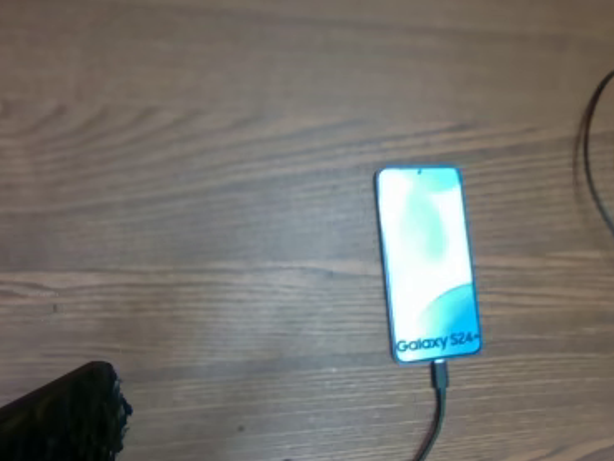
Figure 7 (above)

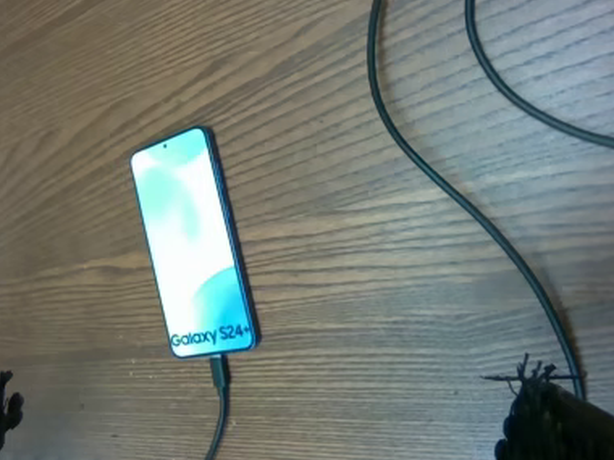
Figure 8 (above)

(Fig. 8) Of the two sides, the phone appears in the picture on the left.
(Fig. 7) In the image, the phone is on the right.
